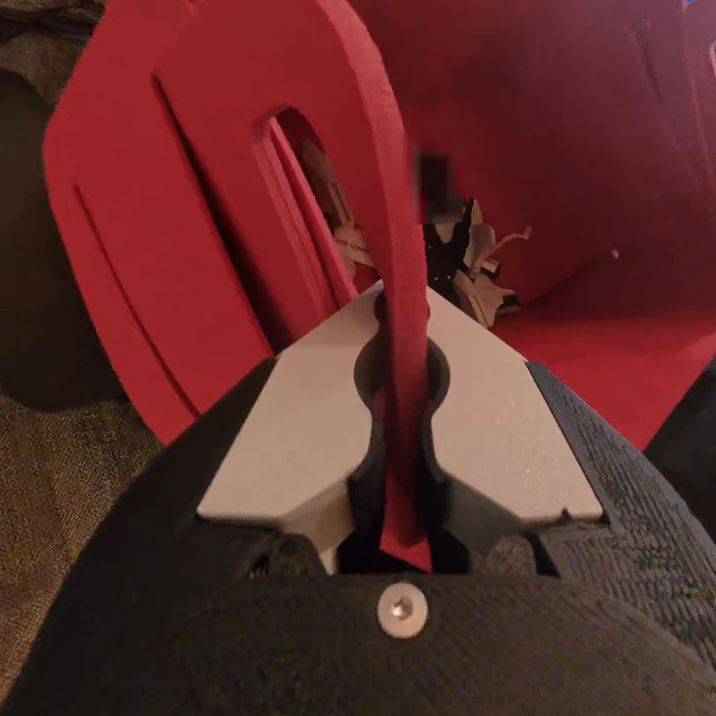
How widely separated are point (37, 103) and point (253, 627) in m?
0.396

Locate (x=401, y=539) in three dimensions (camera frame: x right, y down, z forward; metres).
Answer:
(0.017, 0.063, 0.153)

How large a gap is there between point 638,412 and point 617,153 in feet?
0.752

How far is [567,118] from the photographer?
12.99 inches

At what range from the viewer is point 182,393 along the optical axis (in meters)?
0.206

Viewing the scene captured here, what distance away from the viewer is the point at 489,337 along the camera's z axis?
10.0 centimetres

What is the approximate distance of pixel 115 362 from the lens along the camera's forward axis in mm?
229

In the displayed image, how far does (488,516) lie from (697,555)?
1.15 inches

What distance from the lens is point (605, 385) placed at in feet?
0.930

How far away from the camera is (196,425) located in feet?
0.279

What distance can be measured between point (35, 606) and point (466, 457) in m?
1.053

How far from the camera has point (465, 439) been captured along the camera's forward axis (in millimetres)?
77

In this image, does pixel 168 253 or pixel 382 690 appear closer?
pixel 382 690

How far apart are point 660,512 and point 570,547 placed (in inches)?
0.66

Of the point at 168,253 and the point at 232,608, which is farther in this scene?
the point at 168,253

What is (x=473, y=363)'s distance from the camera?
0.094 metres

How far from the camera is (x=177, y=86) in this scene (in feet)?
0.388

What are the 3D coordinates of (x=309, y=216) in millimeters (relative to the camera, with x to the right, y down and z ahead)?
(-14, -45, 133)

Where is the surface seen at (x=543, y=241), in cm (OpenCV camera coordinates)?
(18.9, -11.8, 39.5)

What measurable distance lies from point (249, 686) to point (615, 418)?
271 millimetres
